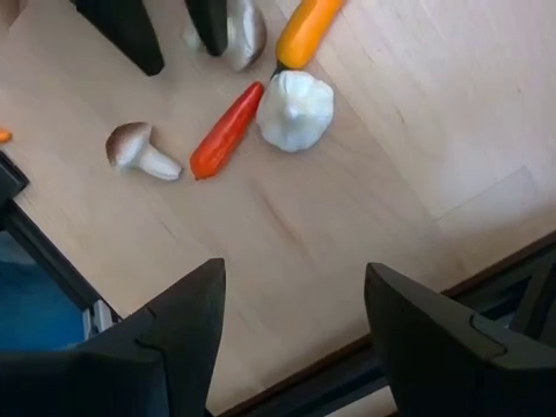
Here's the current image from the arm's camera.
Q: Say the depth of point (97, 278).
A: 22.7cm
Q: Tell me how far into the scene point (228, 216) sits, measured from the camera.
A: 20.4cm
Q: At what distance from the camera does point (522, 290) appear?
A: 17.4cm
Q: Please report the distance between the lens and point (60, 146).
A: 20.4cm
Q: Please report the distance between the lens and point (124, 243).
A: 21.7cm
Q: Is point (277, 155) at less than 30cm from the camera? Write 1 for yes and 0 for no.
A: 1
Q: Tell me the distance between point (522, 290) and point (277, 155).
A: 13.0cm
